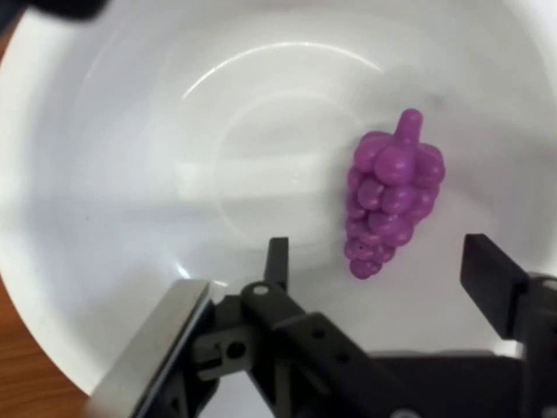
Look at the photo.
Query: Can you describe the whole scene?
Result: A purple toy bunch of grapes lies inside a white, rounded container. Black gripper parts reach in from the bottom of the view, and a brown wooden-looking surface shows at the left edge.
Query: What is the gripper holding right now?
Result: Nothing; it looks empty.
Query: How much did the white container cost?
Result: I can't tell its price from a photo.
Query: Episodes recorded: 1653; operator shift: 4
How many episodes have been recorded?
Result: 1653 episodes have been recorded.
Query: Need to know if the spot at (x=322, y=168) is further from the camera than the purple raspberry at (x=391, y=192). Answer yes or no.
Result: yes
